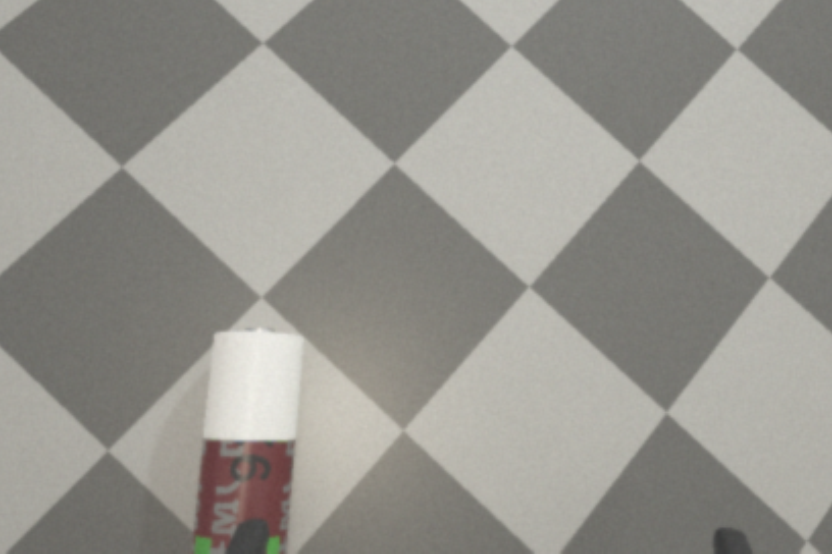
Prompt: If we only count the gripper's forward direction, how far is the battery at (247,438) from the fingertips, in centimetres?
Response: 1.4cm

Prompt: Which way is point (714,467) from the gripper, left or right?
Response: Right

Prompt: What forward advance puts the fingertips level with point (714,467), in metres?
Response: 0.038m

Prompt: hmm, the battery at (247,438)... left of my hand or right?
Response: Left

